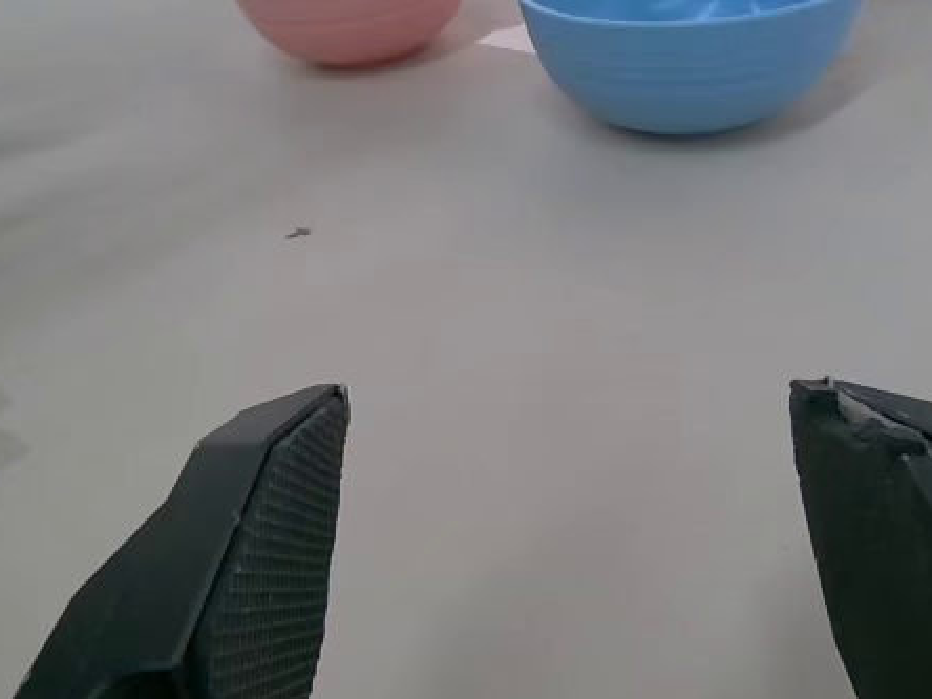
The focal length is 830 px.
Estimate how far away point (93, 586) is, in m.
0.06
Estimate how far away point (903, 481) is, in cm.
7.2
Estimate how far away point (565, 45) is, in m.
0.29
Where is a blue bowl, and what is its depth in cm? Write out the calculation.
Pixel: (744, 55)
Edge pixels: (530, 30), (849, 30)
Size in pixels = 849 - 530 = 319 px
Real size ≈ 11.0 cm
Depth = focal length · real size / size in pixels = 830 · 11.0 / 319 = 28.6 cm
